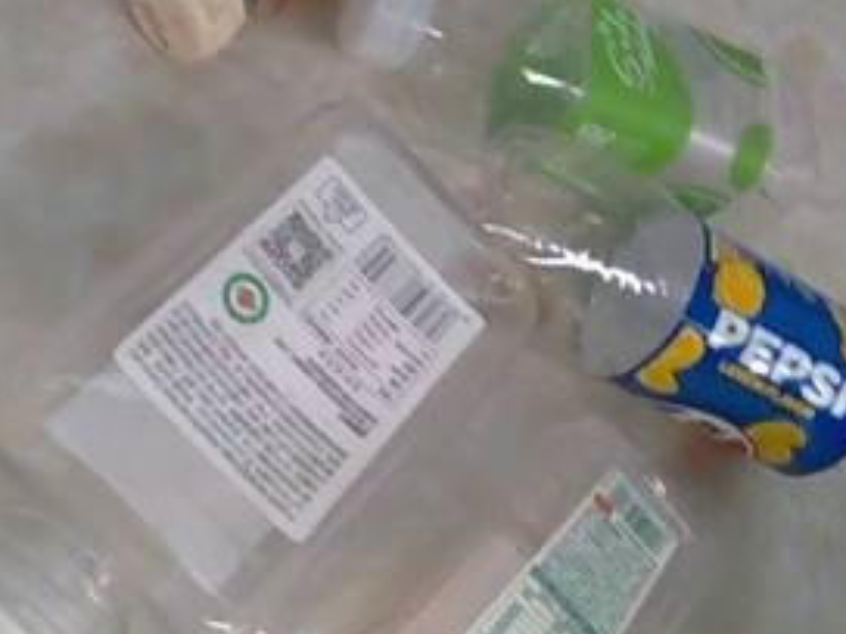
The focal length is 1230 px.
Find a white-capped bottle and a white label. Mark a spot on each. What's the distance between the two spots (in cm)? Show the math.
White-capped bottle: pixel (206, 424), depth ≈ 27.4 cm
White label: pixel (297, 352), depth ≈ 29.2 cm
Difference across the image ≈ 2.5 cm
Depth difference = 29.2 - 27.4 = 1.8 cm
Distance = sqrt(difference across the image^2 + depth difference^2) = sqrt(2.5^2 + 1.8^2) = 3.1 cm
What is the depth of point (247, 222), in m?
0.29
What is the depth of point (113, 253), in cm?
33.7
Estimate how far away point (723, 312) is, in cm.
35.3
